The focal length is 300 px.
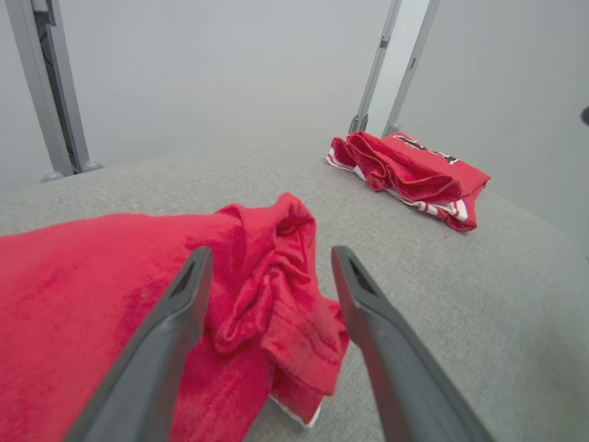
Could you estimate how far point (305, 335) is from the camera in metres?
0.109

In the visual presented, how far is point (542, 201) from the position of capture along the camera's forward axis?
85.5 centimetres

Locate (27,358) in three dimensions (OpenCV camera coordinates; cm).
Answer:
(-8.4, 4.3, 8.6)

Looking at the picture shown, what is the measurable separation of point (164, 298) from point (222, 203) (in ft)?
0.701

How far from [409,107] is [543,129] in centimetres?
40.5

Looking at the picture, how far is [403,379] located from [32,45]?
632 millimetres

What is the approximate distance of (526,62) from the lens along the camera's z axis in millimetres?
800

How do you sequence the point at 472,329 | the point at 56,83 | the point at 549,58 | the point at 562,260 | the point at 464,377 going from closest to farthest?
1. the point at 464,377
2. the point at 472,329
3. the point at 562,260
4. the point at 56,83
5. the point at 549,58

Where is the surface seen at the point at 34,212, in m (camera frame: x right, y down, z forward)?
(-0.222, -0.008, 0.240)

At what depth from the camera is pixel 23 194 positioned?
0.263 meters

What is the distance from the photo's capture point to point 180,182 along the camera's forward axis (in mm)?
313

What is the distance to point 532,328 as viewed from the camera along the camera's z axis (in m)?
0.241

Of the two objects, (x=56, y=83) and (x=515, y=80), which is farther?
(x=515, y=80)

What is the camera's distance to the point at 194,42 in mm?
618

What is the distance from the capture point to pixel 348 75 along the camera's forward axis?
3.535 ft

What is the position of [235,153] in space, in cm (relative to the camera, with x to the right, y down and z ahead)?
(-8.0, -9.1, 41.0)

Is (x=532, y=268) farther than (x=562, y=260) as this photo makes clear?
No

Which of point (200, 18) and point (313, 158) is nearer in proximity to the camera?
point (313, 158)

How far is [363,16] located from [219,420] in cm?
116.4

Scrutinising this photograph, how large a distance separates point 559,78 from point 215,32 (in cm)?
83.1

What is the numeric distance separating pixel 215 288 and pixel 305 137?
1.427ft

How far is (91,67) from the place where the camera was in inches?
19.72

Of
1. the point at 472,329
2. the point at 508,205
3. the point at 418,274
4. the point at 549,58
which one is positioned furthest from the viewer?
the point at 549,58
